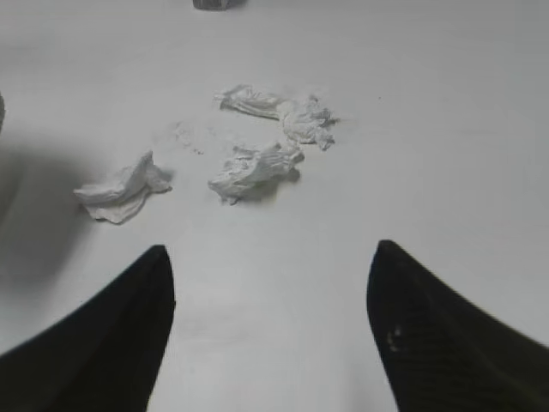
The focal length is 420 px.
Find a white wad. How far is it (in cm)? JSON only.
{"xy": [113, 201], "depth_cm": 35.5}
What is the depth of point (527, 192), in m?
0.330
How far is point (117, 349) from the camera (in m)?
0.081
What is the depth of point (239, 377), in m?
0.287
